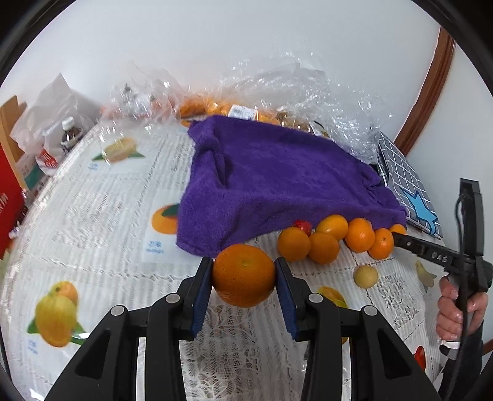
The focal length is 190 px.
[request] Towing the small red fruit at (302, 224) and the big orange at (243, 272) away from the lens together, is the small red fruit at (302, 224) the trailing one?
[reply] No.
[request] For the big orange at (243, 272) and the small red fruit at (302, 224) to be equally far from the camera by moving only the big orange at (243, 272), should the big orange at (243, 272) go toward the camera or away from the camera?
[reply] Away from the camera.
